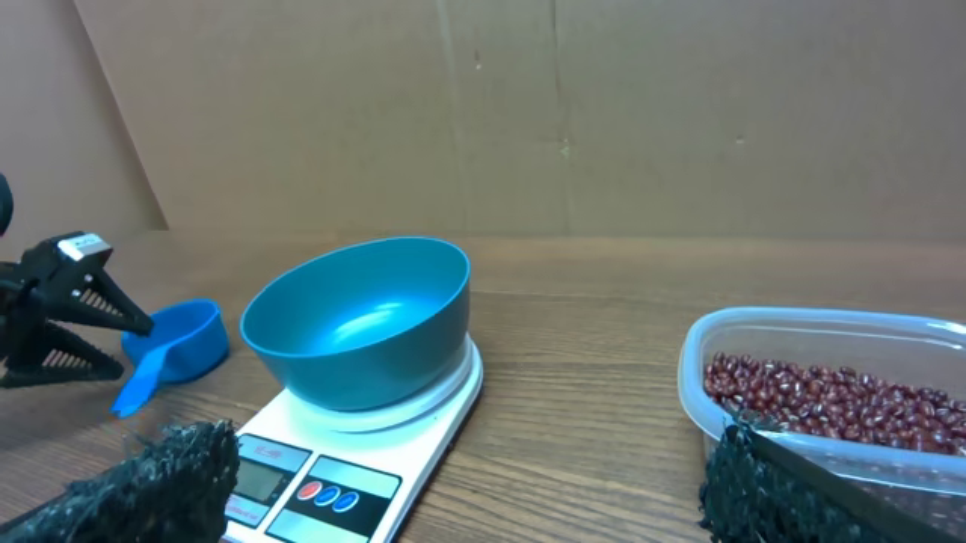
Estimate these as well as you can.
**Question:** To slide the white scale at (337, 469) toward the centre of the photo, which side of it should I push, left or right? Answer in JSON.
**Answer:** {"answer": "left"}

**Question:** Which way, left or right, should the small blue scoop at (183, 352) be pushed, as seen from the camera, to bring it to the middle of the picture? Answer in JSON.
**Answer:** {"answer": "right"}

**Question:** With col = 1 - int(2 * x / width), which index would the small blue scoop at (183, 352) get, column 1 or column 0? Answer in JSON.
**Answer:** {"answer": "column 1"}

